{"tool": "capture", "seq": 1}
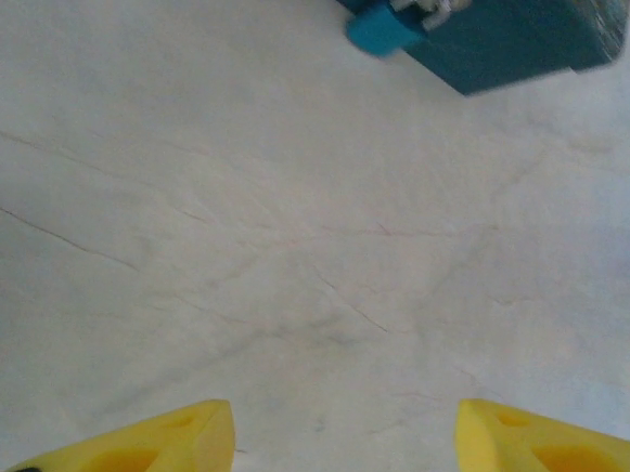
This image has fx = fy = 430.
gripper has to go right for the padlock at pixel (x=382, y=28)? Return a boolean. true
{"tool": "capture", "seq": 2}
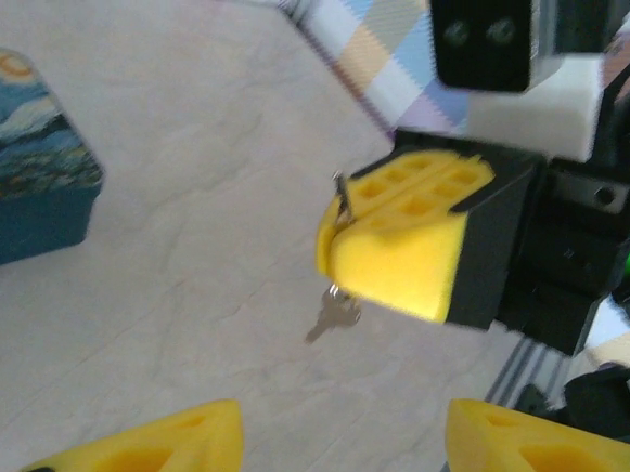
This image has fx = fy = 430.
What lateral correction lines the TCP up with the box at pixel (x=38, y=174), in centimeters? left by 19.1
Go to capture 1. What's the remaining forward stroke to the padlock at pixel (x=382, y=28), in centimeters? 12.9
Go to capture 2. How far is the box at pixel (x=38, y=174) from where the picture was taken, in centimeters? 26.6
